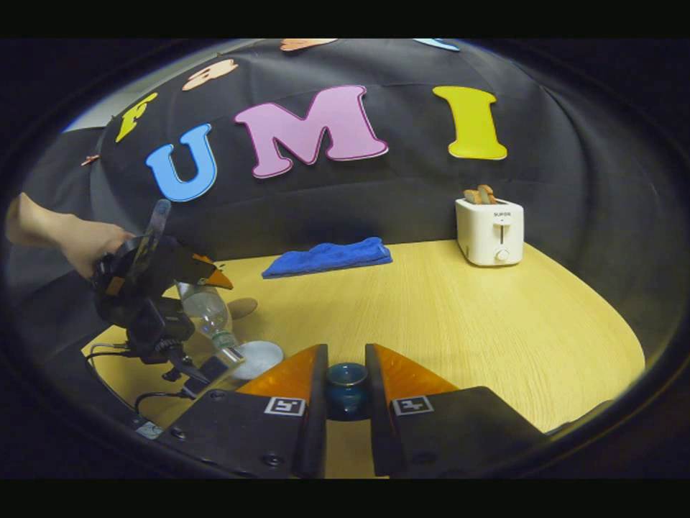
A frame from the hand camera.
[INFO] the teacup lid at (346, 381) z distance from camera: 10.1 cm
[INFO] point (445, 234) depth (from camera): 64.1 cm
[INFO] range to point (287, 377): 9.6 cm
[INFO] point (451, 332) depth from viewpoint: 30.3 cm
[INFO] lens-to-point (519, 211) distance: 37.4 cm
